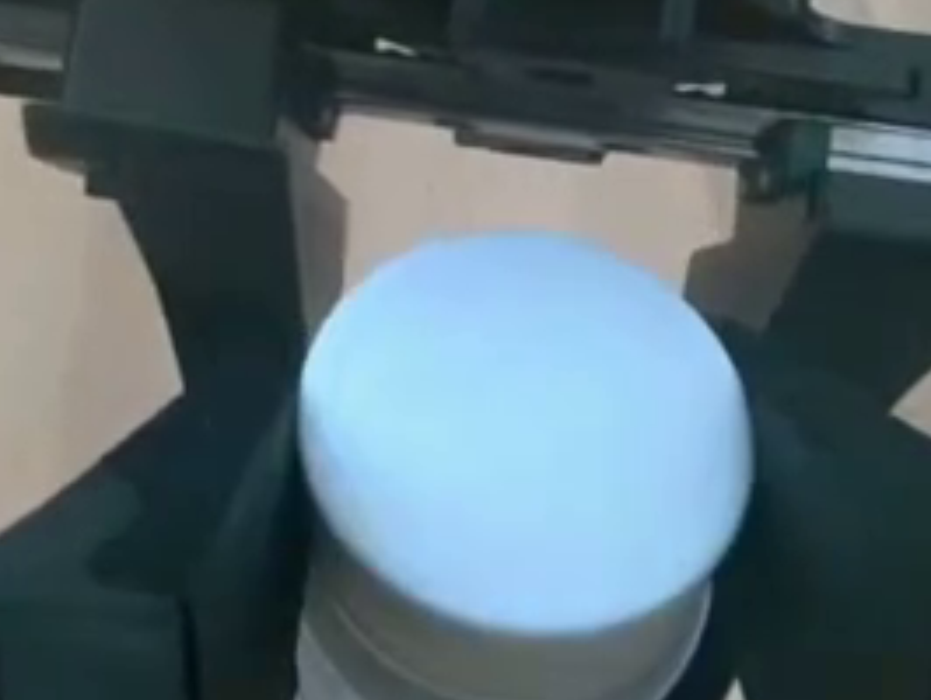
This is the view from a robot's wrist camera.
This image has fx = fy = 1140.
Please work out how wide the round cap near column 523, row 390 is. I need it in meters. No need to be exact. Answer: 0.03
